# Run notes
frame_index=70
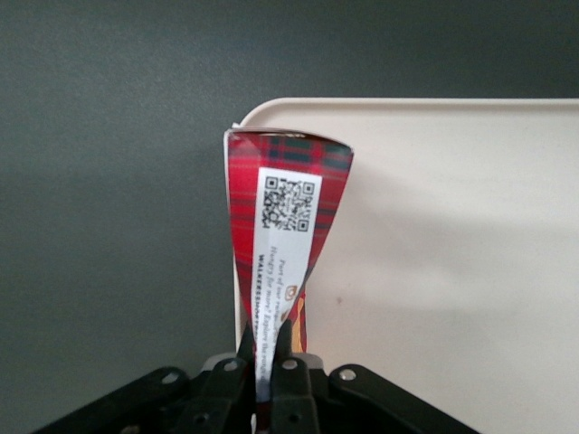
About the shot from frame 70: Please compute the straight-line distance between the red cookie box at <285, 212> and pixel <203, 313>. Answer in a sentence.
Measured point to point, the red cookie box at <285, 212> and pixel <203, 313> are 158 millimetres apart.
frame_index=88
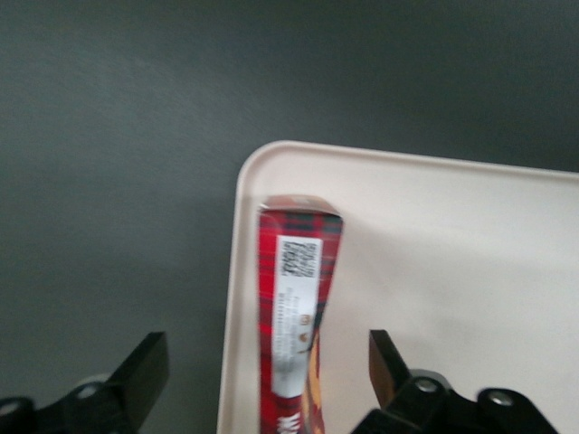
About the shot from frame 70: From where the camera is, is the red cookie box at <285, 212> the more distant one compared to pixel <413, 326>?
No.
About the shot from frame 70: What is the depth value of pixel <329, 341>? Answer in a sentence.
Looking through the camera, pixel <329, 341> is about 239 millimetres away.
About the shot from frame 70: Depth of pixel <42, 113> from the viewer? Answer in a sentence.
From the lens, pixel <42, 113> is about 219 millimetres away.
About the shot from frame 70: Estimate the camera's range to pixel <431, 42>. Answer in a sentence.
Relative to the camera, pixel <431, 42> sits at a depth of 209 millimetres.
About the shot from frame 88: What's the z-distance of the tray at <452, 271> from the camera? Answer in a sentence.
The tray at <452, 271> is at a depth of 264 millimetres.
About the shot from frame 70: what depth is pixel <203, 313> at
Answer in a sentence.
The scene depth at pixel <203, 313> is 240 millimetres.
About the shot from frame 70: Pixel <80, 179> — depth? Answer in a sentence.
Relative to the camera, pixel <80, 179> sits at a depth of 226 millimetres.
